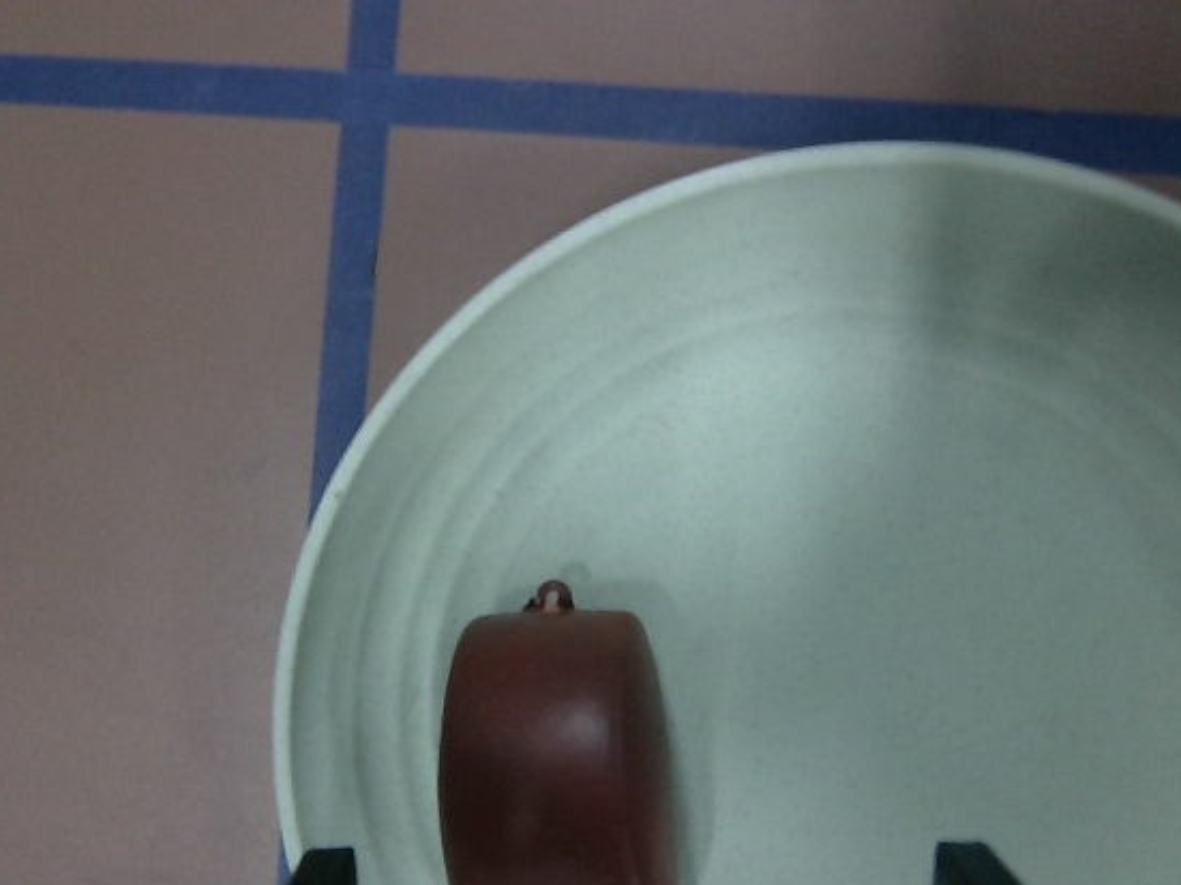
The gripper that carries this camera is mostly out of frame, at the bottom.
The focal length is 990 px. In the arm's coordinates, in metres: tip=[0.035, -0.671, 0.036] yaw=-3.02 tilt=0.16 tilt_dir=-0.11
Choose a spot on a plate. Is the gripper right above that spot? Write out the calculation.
Plate: at (879, 416)
Going straight down, the gripper lands at: (639, 873)
Gap right in the picture ≈ 0.040 m
Gap up in the picture ≈ 0.074 m
Picture right, in the arm's axes = (cos(yaw), sin(yaw)) = (cos(-3.02), sin(-3.02)) = (-0.993, -0.121)
Picture up, in the arm's axes = (-sin(yaw), cos(yaw)) = (0.121, -0.993)
Move = gap right × picture right + gap up × picture up = 0.040 × (-0.993, -0.121) + 0.074 × (0.121, -0.993) = (-0.031, -0.078) m
Goal = tip + move = (0.035, -0.671) + (-0.031, -0.078) = (0.004, -0.749) m
Length of the move = √((-0.031)² + (-0.078)²) = 0.084 m
Lined up (within 0.02 m)? 0.084 ≥ 0.02, so no
